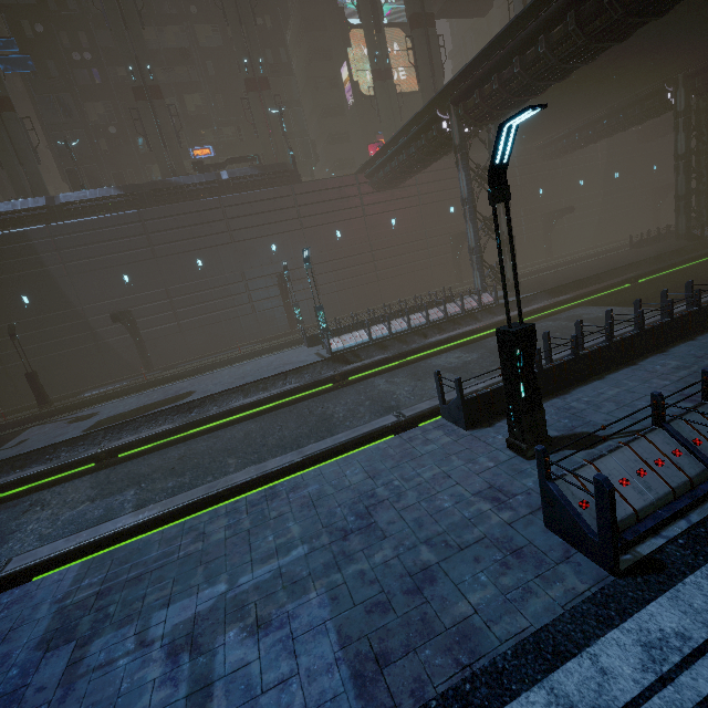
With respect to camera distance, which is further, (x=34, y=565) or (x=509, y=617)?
(x=34, y=565)

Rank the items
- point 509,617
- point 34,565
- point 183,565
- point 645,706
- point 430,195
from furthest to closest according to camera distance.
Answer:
1. point 430,195
2. point 34,565
3. point 183,565
4. point 509,617
5. point 645,706

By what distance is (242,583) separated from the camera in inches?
212

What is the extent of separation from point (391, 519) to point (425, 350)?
508 inches

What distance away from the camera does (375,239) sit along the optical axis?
3356 cm

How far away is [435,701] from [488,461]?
13.4 ft

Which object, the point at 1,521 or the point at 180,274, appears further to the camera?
the point at 180,274

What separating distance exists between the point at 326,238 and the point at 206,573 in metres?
29.8

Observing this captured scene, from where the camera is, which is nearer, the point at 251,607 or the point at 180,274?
the point at 251,607

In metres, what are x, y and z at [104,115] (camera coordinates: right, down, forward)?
(-24.16, -23.09, 34.28)

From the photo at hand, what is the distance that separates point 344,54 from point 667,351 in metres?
45.8

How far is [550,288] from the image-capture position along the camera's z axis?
886 inches

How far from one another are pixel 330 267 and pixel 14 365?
25.0m

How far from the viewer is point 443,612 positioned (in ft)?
13.9

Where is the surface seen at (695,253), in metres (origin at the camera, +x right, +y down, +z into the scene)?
(23.36, -6.85, 24.23)

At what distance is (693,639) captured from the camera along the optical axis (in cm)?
343

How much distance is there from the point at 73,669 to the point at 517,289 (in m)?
8.52

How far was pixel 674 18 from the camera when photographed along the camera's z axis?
17219 mm

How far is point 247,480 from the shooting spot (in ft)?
29.6

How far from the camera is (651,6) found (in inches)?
468

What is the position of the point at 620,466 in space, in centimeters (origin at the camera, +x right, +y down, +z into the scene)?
(378, 159, 502)

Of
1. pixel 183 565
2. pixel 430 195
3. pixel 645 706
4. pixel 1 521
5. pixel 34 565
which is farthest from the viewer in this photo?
pixel 430 195

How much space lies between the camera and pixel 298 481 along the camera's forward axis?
7.73m
